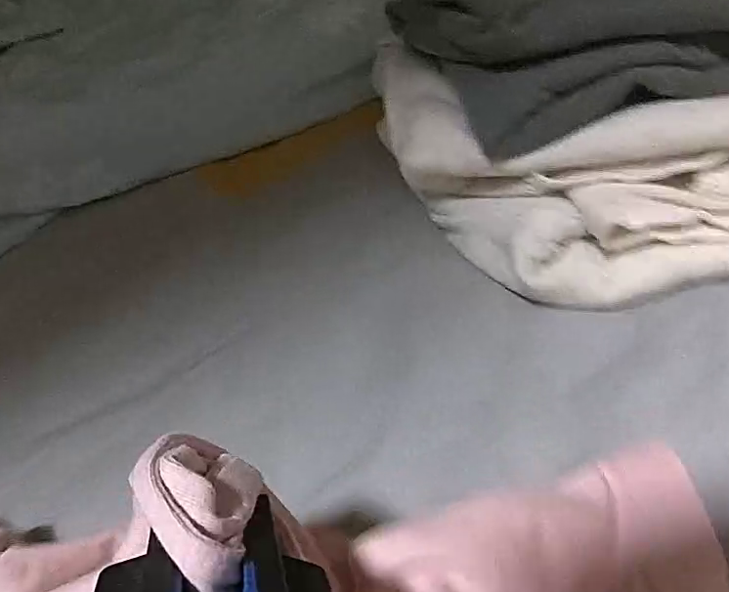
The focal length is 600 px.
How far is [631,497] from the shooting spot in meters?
0.137

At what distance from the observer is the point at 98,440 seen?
238 mm

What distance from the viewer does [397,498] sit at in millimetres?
180

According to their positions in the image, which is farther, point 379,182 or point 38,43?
point 38,43

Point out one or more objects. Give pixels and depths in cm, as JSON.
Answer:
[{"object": "grey garment", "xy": [583, 48], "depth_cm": 19.1}, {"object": "bed sheet", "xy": [407, 364], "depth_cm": 21.9}]

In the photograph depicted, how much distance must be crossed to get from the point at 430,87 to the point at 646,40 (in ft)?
0.316

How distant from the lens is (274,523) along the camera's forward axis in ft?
0.336

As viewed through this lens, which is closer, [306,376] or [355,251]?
[306,376]

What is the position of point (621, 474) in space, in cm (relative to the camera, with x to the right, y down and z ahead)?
(6.9, 4.3, 14.2)

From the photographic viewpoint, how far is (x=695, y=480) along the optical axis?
152mm

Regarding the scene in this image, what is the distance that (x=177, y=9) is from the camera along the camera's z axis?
402mm

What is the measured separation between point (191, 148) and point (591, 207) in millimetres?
266

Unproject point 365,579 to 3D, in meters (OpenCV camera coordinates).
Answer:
(0.003, 0.067, 0.133)

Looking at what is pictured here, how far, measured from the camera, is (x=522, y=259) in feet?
0.692

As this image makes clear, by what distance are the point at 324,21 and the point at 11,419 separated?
0.996 ft

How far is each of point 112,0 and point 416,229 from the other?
41.1 cm

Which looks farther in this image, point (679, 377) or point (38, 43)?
point (38, 43)

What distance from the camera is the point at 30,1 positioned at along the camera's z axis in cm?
54.4
